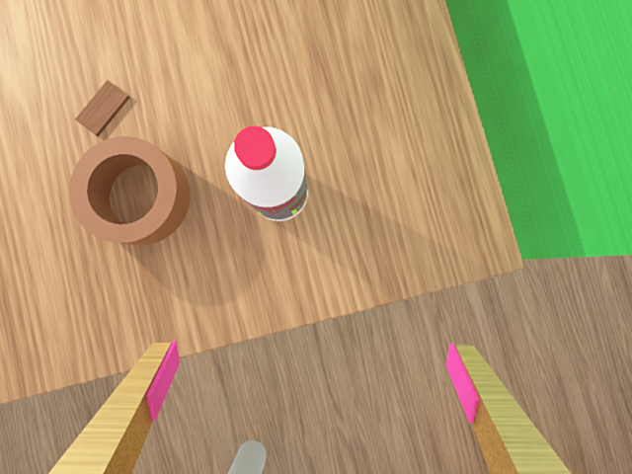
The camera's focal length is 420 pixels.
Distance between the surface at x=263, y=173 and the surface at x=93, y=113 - 29.5 centimetres
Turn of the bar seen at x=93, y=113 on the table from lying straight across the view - 53°
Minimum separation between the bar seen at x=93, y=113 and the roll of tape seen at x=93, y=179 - 3.3 centimetres
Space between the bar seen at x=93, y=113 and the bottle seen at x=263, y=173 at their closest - 18.0 centimetres
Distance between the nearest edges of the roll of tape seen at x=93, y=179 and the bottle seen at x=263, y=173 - 7.2 centimetres
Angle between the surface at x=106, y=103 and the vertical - 90°
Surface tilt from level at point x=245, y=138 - 0°
